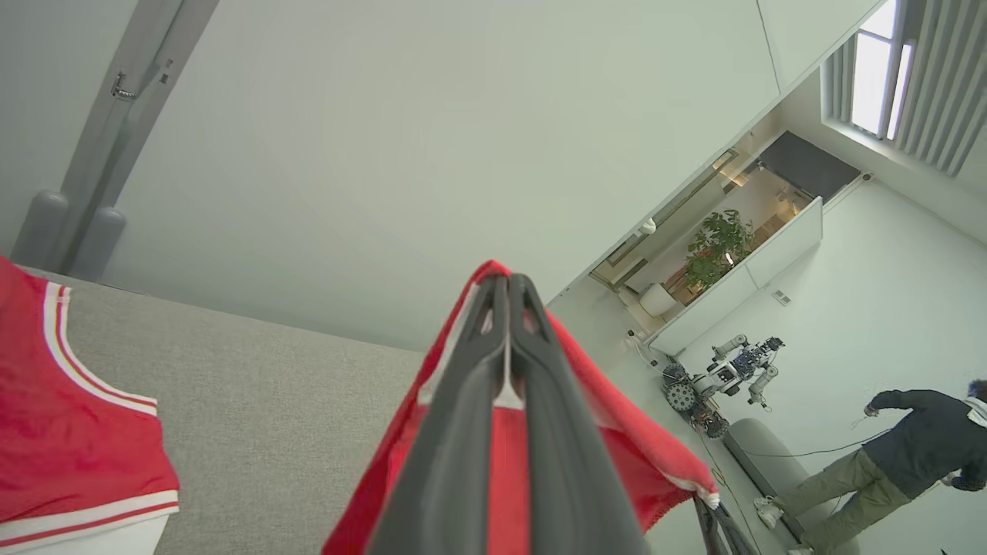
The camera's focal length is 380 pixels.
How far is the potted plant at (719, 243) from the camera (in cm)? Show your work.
Physical size ≈ 78.9 cm
Opposite edges: (684, 278), (742, 221)
Size in the image = √((742 − 684)² + (278 − 221)²) = 81 px
Distance from the camera = focal length × physical size / size in the image = 380 × 78.9 / 81 = 370.1 cm
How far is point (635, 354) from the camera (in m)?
2.979
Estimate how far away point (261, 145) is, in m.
0.549
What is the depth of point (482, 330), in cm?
8.9
